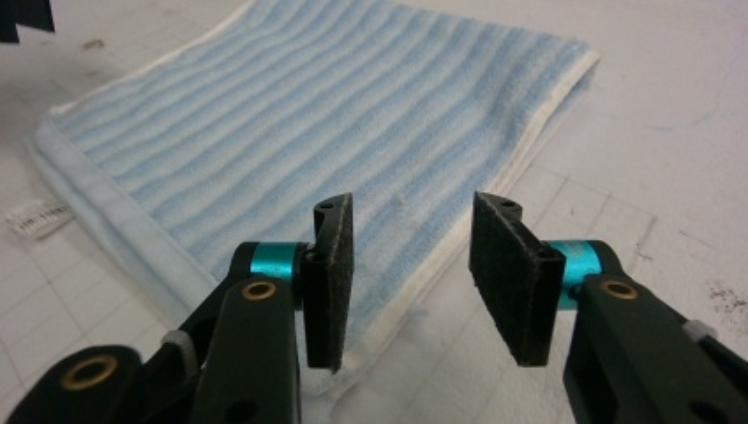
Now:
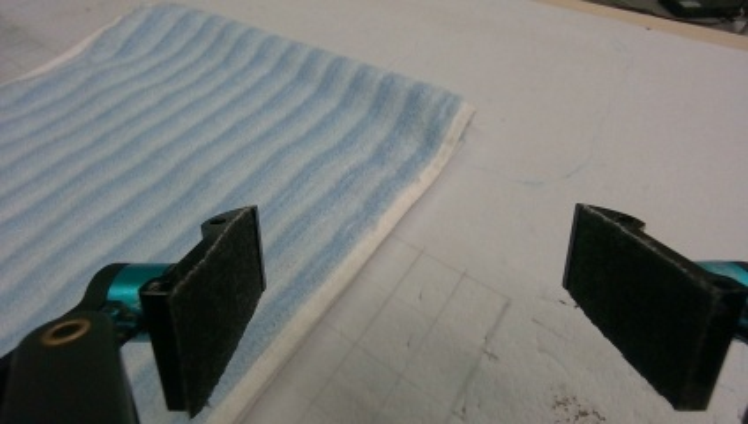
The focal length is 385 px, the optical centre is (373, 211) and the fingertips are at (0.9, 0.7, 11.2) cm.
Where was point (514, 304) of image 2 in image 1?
[660, 220]
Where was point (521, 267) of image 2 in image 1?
[661, 193]
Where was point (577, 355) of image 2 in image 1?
[728, 260]
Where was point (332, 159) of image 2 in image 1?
[471, 102]
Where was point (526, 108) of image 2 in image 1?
[646, 66]
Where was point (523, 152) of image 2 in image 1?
[648, 103]
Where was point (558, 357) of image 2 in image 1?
[710, 261]
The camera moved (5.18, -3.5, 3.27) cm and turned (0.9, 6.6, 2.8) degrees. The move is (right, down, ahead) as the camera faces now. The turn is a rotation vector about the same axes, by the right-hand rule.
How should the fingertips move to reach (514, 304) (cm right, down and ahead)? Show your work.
Same point in image 1: (660, 220)
Lens distortion: small
Without the rotation = (660, 220) rotated by (-0.9, -6.6, -2.8) degrees = (596, 213)
Disparity in y = 213 − 304 = -91 px
Pixels from centre = 213 − 211 = 2 px
Depth = (focal length × move down − pixels from centre × move ahead) ÷ disparity = (385 × (-3.5) − 2 × 3.27) ÷ (-91) = (-1347.5 − 6.54) ÷ (-91) = -1354.04 ÷ (-91) = 14.9 cm
Right of the camera = (x − centre x) × depth ÷ focal length = (514 − 373) × 14.9 ÷ 385 = 5.5 cm
Down from the camera = (y − centre y) × depth ÷ focal length = (304 − 211) × 14.9 ÷ 385 = 3.6 cm
Offset = (right, down, depth) − fingertips = (5.5, 3.6, 14.9) − (0.9, 0.7, 11.2) = (4.6, 2.9, 3.7) cm
Between the fingers? no
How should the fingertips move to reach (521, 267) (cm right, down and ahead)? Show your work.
Same point in image 1: (661, 193)
Lens distortion: small
Without the rotation = (661, 193) rotated by (-0.9, -6.6, -2.8) degrees = (596, 188)
Disparity in y = 188 − 267 = -79 px
Pixels from centre = 188 − 211 = -23 px
Depth = (focal length × move down − pixels from centre × move ahead) ÷ disparity = (385 × (-3.5) − (-23) × 3.27) ÷ (-79) = (-1347.5 − (-75.21)) ÷ (-79) = -1272.29 ÷ (-79) = 16.1 cm
Right of the camera = (x − centre x) × depth ÷ focal length = (521 − 373) × 16.1 ÷ 385 = 6.2 cm
Down from the camera = (y − centre y) × depth ÷ focal length = (267 − 211) × 16.1 ÷ 385 = 2.3 cm
Offset = (right, down, depth) − fingertips = (6.2, 2.3, 16.1) − (0.9, 0.7, 11.2) = (5.3, 1.6, 4.9) cm
Between the fingers? no
